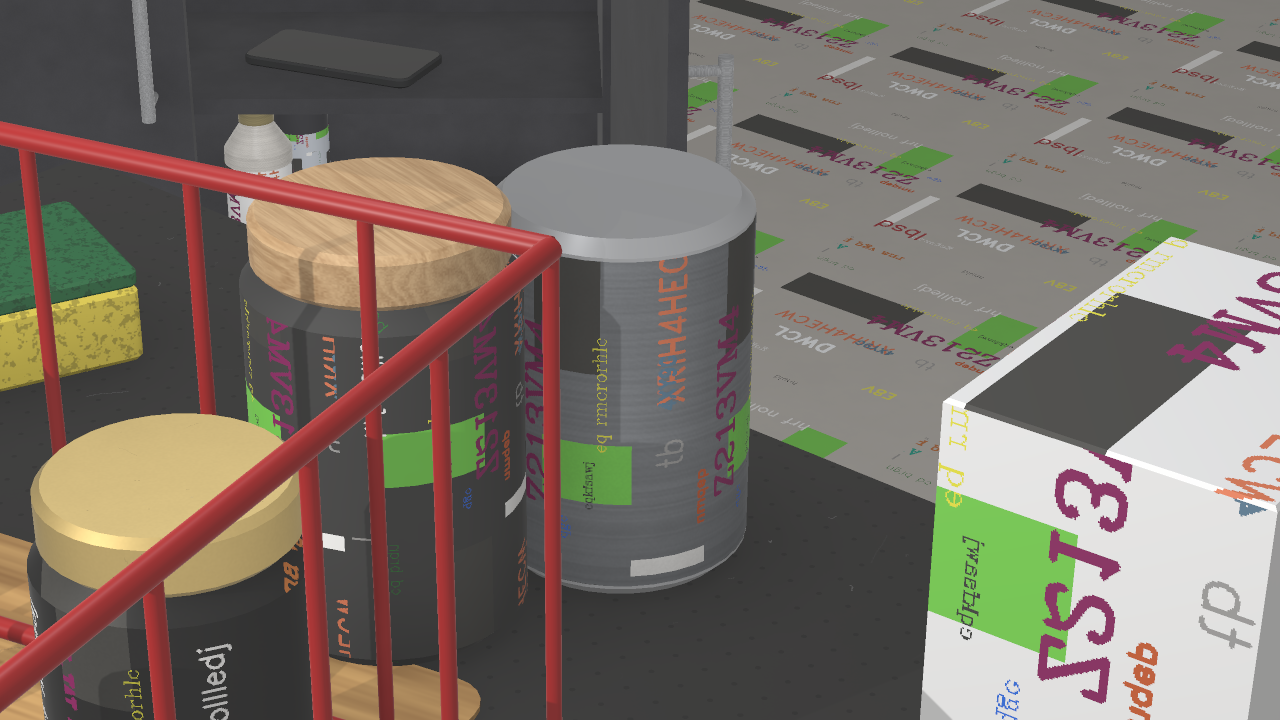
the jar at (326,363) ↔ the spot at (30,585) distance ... 10.5 centimetres.
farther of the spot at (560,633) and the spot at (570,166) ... The spot at (570,166).
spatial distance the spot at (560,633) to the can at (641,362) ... 10.3 centimetres.
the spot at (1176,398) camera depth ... 47.4 centimetres.
